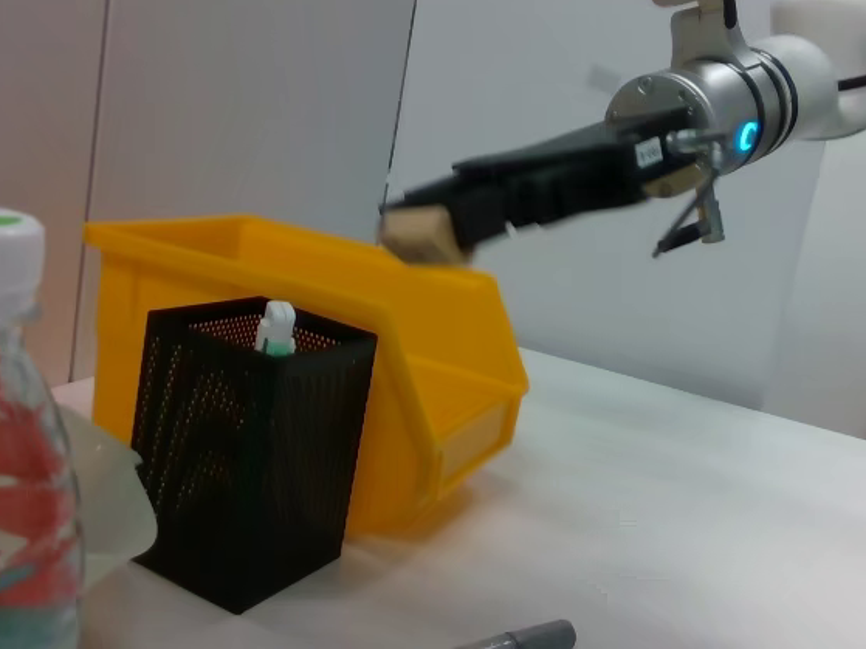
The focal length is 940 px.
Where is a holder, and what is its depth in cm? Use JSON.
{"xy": [248, 448], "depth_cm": 37.5}
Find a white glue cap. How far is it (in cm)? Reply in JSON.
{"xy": [274, 329], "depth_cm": 36.4}
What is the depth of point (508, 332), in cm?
56.0
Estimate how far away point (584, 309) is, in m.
0.909
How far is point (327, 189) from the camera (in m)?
0.849
